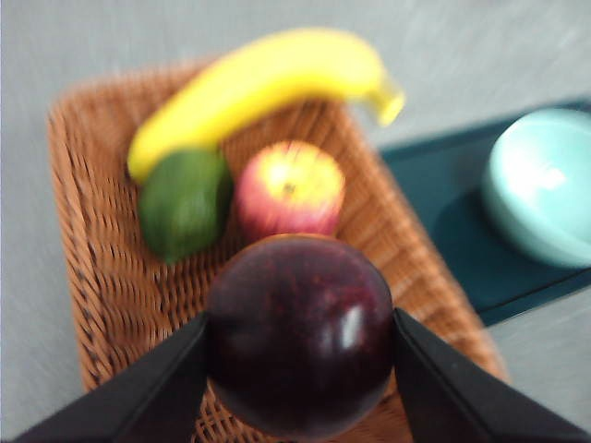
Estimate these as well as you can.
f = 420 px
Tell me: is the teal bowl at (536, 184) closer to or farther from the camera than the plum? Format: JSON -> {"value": "farther"}
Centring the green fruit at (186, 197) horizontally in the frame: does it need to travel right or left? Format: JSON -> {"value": "right"}
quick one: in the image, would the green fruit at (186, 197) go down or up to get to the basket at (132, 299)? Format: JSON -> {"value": "down"}
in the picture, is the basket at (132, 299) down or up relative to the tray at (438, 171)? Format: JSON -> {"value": "down"}
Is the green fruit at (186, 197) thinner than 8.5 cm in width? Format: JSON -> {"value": true}
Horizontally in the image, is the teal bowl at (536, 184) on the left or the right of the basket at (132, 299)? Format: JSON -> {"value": "right"}
